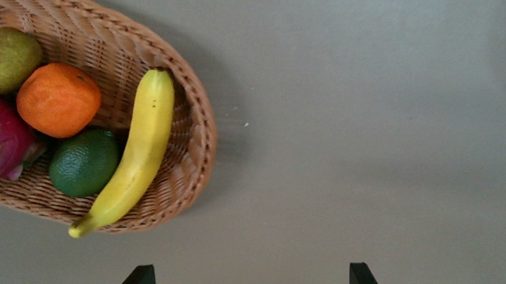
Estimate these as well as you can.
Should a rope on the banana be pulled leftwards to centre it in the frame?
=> no
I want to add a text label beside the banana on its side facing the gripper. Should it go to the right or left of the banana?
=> right
